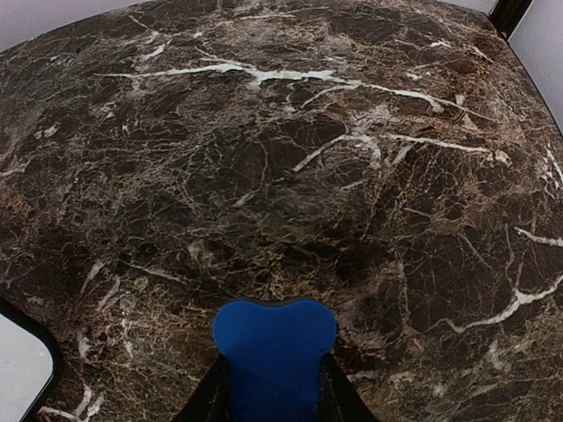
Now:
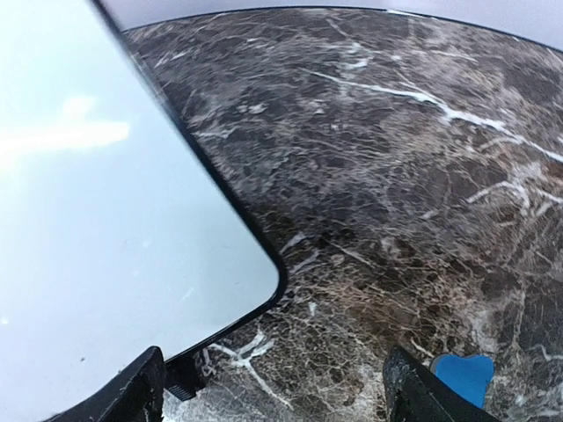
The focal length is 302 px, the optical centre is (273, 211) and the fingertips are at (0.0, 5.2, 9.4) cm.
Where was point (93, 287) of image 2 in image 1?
out of view
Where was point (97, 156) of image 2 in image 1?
out of view
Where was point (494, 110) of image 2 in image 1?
[319, 60]
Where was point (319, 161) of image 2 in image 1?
[109, 171]
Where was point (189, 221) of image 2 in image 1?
out of view
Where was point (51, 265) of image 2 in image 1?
out of view
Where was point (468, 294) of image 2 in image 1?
[320, 285]
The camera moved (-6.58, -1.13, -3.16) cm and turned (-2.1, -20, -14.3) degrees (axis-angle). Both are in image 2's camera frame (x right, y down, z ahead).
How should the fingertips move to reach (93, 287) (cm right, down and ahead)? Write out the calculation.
In image 1: out of view, so can't triangulate
Depth ≈ 14.5 cm
Right of the camera ≈ -10.1 cm
Down from the camera ≈ 4.3 cm
From the fingertips = (right, down, depth) - fingertips = (-10.1, 4.3, 14.5) - (0.0, 5.2, 9.4) = (-10.1, -0.9, 5.1) cm
Is that point where the fingertips would close? no
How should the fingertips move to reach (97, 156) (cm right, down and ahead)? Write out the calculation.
In image 1: out of view, so can't triangulate
Depth ≈ 12.3 cm
Right of the camera ≈ -8.3 cm
Down from the camera ≈ -2.6 cm
From the fingertips = (right, down, depth) - fingertips = (-8.3, -2.6, 12.3) - (0.0, 5.2, 9.4) = (-8.3, -7.8, 2.9) cm
Is that point where the fingertips would close? no
